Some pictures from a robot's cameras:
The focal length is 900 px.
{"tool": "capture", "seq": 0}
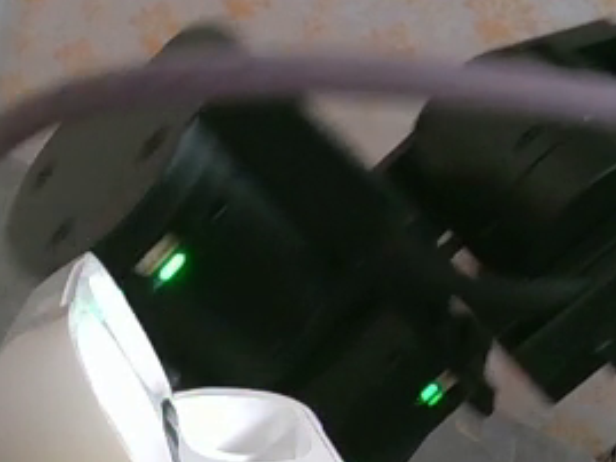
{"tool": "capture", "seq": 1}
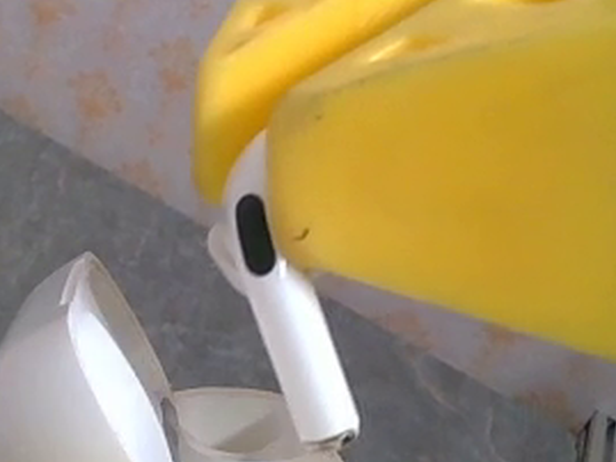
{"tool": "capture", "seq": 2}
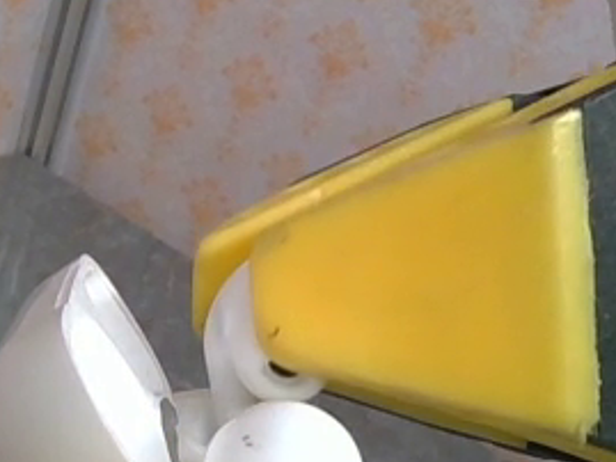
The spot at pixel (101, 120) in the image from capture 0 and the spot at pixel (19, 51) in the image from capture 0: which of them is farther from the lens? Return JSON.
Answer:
{"result": "spot at pixel (19, 51) in the image from capture 0"}
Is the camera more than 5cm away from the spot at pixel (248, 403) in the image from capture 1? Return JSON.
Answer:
{"result": true}
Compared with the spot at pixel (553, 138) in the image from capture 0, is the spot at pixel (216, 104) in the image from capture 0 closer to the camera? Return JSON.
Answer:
{"result": true}
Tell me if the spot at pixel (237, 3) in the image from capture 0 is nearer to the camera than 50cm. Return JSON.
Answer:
{"result": false}
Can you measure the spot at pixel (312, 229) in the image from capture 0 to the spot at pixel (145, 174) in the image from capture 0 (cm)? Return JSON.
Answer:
{"result_cm": 4.1}
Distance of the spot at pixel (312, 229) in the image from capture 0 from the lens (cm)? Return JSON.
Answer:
{"result_cm": 19.8}
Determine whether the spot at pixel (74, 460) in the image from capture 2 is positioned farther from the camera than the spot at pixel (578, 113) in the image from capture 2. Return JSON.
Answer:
{"result": false}
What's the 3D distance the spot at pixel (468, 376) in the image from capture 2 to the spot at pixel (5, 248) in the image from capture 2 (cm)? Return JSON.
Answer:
{"result_cm": 68.1}
